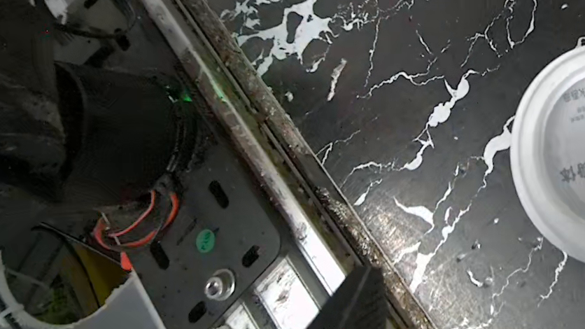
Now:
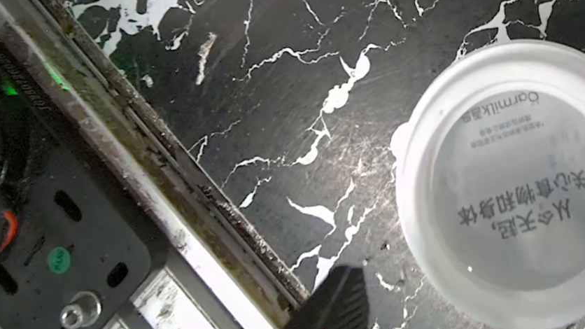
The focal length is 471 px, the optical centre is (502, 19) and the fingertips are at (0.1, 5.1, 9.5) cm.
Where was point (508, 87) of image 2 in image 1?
out of view
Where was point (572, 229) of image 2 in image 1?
out of view
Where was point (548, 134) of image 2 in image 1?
out of view
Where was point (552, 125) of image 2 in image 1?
out of view
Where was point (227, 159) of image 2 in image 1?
[346, 163]
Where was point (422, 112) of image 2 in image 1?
[532, 91]
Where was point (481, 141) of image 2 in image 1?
[578, 116]
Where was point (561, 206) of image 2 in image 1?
out of view
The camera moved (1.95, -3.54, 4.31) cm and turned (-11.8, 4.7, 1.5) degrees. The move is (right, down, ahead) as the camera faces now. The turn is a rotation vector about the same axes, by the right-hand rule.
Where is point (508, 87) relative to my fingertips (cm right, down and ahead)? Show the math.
Match in image 1: out of view, so can't triangulate
Estimated depth: about 13.1 cm
Right of the camera = (x - centre x) * depth / focal length = (508 - 502) * 13.1 / 471 = 0.2 cm
Down from the camera = (y - centre y) * depth / focal length = (87 - 19) * 13.1 / 471 = 1.9 cm
From the fingertips = (right, down, depth) - fingertips = (0.2, 1.9, 13.1) - (0.1, 5.1, 9.5) = (0.1, -3.2, 3.6) cm
Between the fingers? no
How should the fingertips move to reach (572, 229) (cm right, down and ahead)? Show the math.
Match in image 1: out of view, so can't triangulate
Estimated depth: about 12.9 cm
Right of the camera: about 1.9 cm
Down from the camera: about 5.4 cm
From the fingertips = (right, down, depth) - fingertips = (1.9, 5.4, 12.9) - (0.1, 5.1, 9.5) = (1.8, 0.3, 3.4) cm
Between the fingers? no
